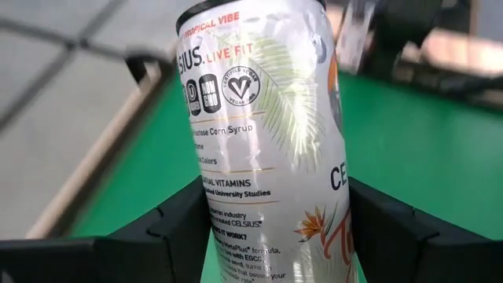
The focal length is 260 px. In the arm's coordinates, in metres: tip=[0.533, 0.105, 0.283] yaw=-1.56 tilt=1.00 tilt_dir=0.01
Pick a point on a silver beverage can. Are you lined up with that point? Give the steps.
Silver beverage can: pixel (267, 134)
Spot straight below the gripper: (277, 188)
Error right in the picture ~ -0.006 m
Error up in the picture ~ -0.002 m
Picture right, in the arm's axes = (cos(yaw), sin(yaw)) = (cos(-1.56), sin(-1.56)) = (0.011, -1.000)
Picture up, in the arm's axes = (-sin(yaw), cos(yaw)) = (1.000, 0.011)
Move = error right * picture right + error up * picture up = -0.006 * (0.011, -1.000) + (-0.002) * (1.000, 0.011) = (-0.002, 0.006) m
Target = tip + move = (0.533, 0.105) + (-0.002, 0.006) = (0.531, 0.111) m
Length of the move = sqrt((-0.002)**2 + 0.006**2) = 0.006 m
Lined up (within 0.02 m)? 0.006 < 0.02, so yes
